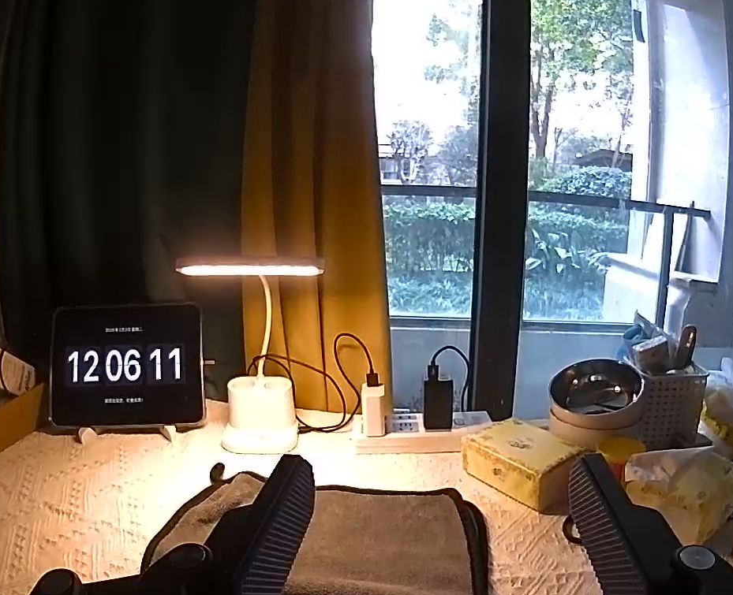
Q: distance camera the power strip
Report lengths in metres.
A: 0.62 m
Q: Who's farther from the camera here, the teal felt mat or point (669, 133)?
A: The camera can't see the teal felt mat from here.
